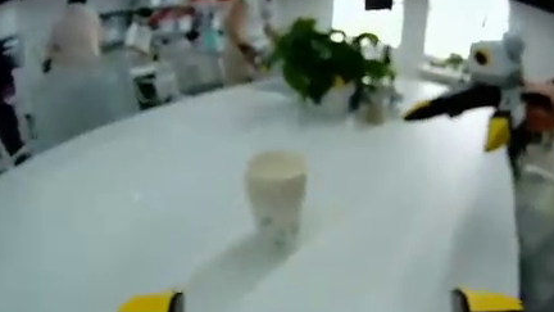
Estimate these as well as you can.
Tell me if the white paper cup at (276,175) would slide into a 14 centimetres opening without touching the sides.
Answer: Yes
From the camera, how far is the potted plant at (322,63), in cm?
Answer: 70.9 centimetres
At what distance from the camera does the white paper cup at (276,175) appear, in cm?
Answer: 28.3 centimetres
